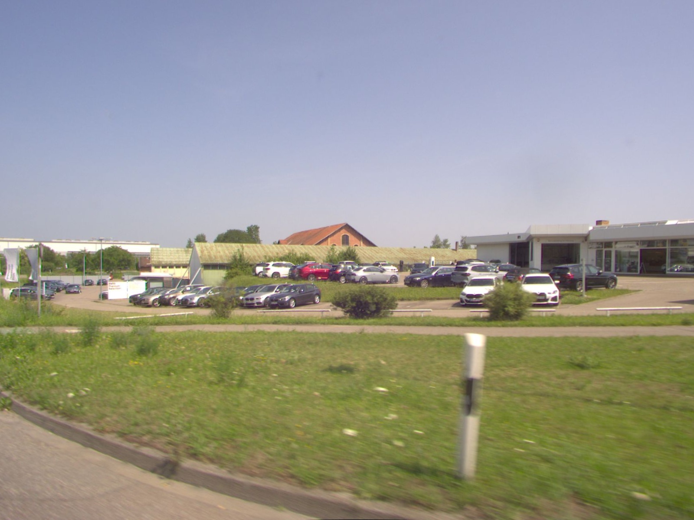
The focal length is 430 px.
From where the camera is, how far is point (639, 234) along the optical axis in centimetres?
3995

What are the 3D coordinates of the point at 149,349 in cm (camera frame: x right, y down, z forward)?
(-353, 153, 768)

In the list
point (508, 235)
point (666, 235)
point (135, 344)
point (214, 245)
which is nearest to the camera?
point (135, 344)

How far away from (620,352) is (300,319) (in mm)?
9979

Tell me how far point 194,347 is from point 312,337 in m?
3.36

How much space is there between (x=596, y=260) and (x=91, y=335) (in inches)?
1922

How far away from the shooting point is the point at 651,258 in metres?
55.1

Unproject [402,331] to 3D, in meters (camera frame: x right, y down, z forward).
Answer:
(1.59, 1.99, 12.19)

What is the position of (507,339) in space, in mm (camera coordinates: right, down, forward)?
(4061, 1935, 10641)

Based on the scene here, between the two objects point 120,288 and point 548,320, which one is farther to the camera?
point 120,288

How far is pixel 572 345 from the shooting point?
9.73 meters

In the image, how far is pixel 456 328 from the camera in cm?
1339

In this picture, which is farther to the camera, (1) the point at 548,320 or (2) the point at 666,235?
(2) the point at 666,235

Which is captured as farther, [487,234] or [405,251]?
[405,251]

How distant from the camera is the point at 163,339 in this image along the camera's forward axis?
9.63 m

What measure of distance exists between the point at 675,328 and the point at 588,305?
27.4ft

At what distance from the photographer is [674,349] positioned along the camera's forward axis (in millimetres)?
8889

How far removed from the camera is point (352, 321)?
50.2 ft

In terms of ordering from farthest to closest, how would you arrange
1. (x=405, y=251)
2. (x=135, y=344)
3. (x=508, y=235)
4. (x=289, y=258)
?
(x=405, y=251), (x=508, y=235), (x=289, y=258), (x=135, y=344)

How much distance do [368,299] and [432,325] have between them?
2.64 m

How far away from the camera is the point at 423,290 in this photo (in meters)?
27.9

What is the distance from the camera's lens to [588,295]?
23422 mm

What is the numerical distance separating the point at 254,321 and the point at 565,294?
17657mm
